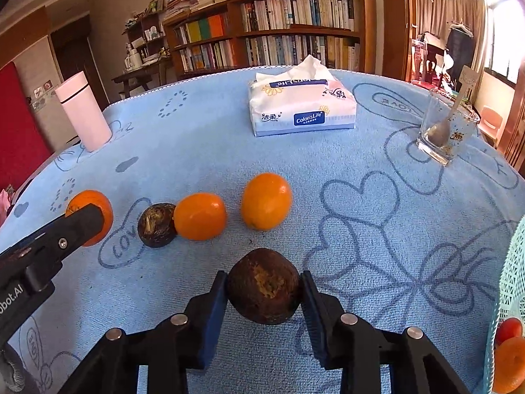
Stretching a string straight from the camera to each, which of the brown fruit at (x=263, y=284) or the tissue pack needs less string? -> the brown fruit
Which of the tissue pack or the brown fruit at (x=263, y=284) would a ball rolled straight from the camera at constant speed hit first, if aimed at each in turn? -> the brown fruit
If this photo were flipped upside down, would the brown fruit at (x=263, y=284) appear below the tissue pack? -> no
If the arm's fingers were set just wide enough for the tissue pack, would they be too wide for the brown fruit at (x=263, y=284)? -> yes
